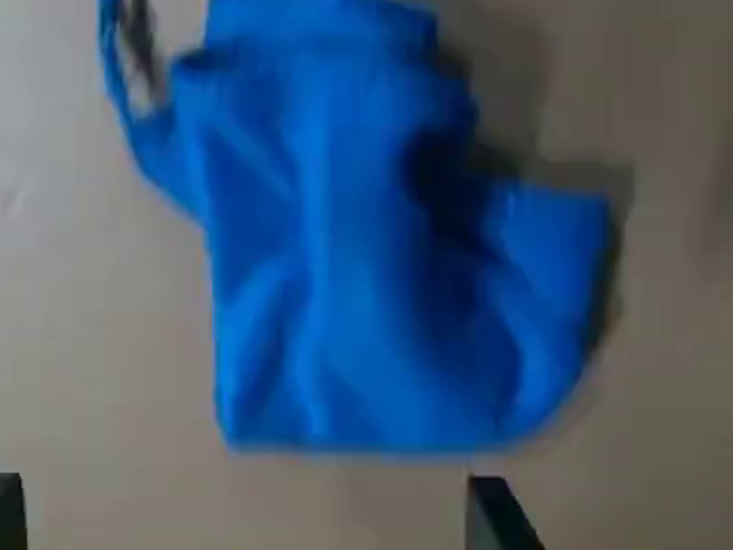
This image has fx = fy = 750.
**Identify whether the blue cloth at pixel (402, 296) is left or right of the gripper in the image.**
For the blue cloth at pixel (402, 296), it's right.

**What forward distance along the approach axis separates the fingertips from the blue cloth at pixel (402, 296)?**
33 millimeters.

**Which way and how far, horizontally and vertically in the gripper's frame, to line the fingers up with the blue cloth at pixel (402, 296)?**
The gripper should go 36 millimeters to the right and 33 millimeters up.

